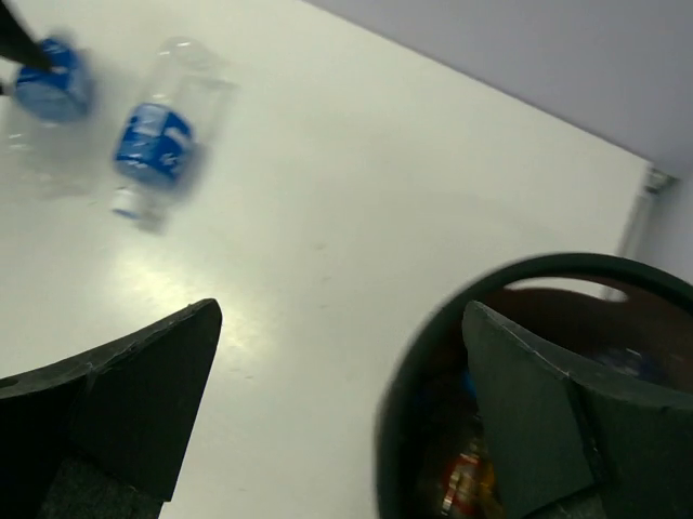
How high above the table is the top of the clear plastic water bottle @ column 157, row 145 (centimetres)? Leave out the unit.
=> 6.4
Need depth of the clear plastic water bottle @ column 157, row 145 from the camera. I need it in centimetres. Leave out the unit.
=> 42.9
